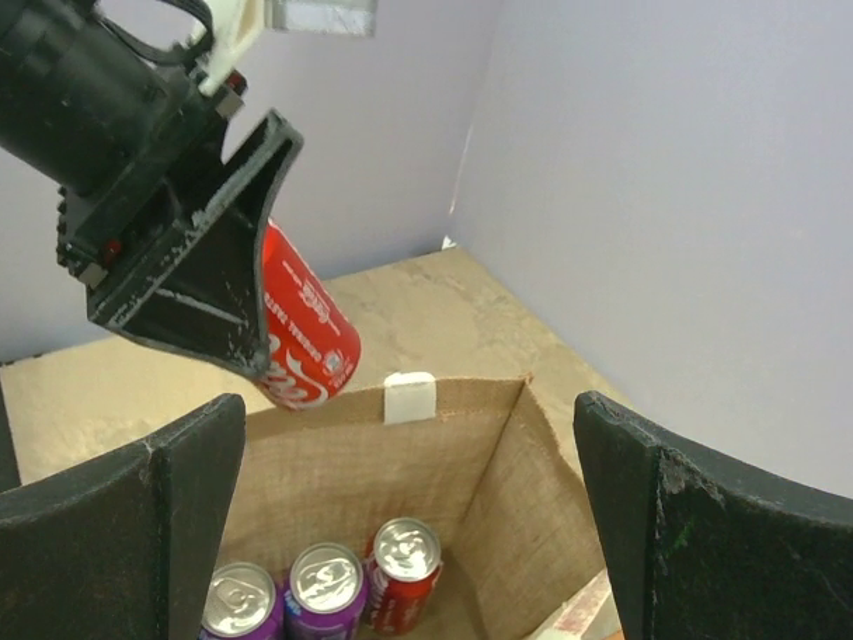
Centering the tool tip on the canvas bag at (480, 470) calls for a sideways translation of 2.3 in to the right.
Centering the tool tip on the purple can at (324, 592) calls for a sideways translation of 2.6 in to the left.
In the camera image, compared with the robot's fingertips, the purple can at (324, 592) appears lower.
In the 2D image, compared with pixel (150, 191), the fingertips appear lower.
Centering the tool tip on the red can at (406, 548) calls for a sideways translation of 0.2 in to the left.
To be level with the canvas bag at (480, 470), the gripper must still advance 5.1 in.
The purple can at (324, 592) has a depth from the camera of 16.2 in.
